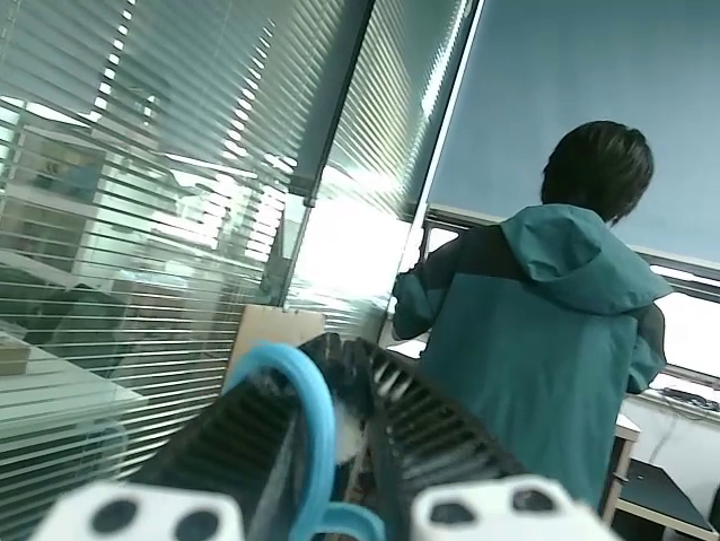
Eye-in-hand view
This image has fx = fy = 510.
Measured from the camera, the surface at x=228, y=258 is 44.9 inches away.
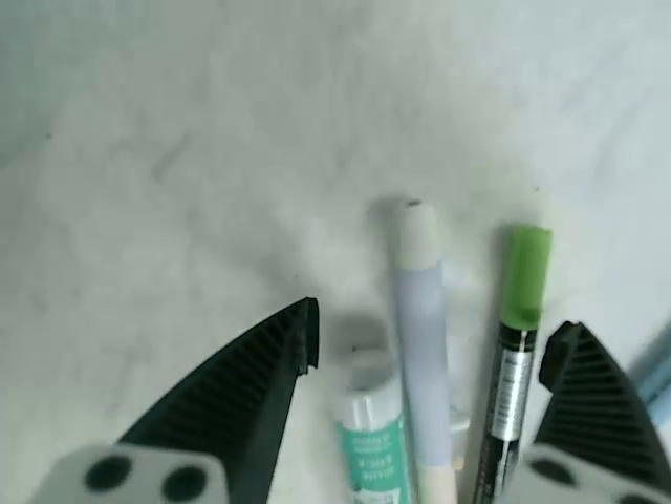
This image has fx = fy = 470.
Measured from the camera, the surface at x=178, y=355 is 5.6 inches away.
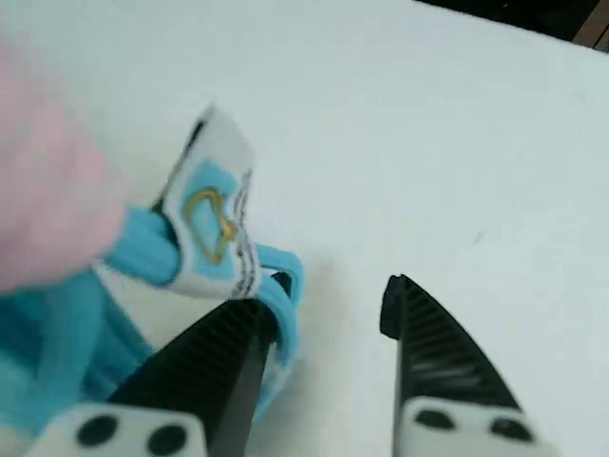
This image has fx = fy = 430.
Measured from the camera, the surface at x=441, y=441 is 2.8 inches away.
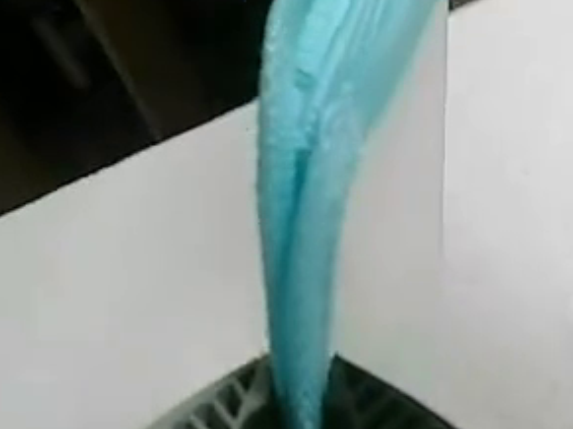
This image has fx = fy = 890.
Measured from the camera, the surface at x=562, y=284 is 16.9 inches away.
